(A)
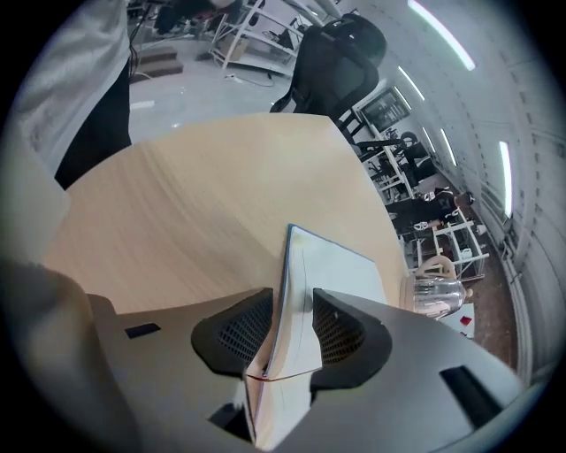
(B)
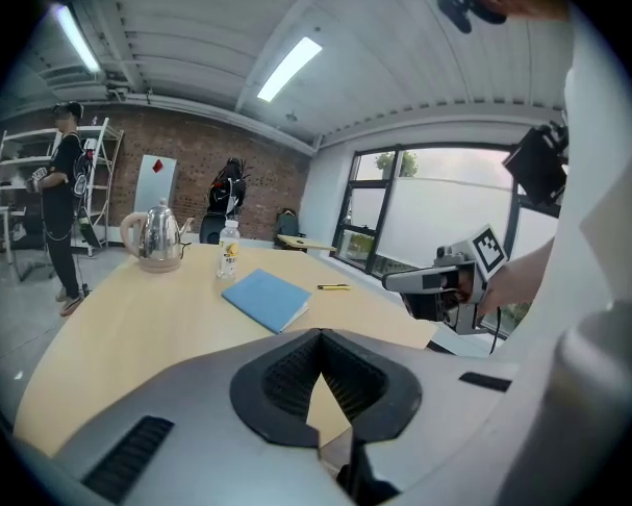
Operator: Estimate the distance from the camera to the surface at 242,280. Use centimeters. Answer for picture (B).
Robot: 44.5 cm
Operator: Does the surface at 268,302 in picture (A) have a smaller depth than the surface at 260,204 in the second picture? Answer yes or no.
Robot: yes
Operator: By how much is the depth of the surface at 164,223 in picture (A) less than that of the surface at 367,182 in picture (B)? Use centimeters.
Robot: 245.8 cm
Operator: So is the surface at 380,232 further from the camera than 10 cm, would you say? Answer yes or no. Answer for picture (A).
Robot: yes
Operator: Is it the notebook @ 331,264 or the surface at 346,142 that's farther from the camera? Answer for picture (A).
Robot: the surface at 346,142
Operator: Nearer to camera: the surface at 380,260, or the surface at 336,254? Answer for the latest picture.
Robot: the surface at 380,260
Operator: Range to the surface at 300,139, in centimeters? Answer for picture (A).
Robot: 19.6 cm
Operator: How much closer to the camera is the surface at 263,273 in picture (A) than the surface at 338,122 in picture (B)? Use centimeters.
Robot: 219.3 cm
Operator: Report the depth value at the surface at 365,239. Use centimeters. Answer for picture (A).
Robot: 23.4 cm
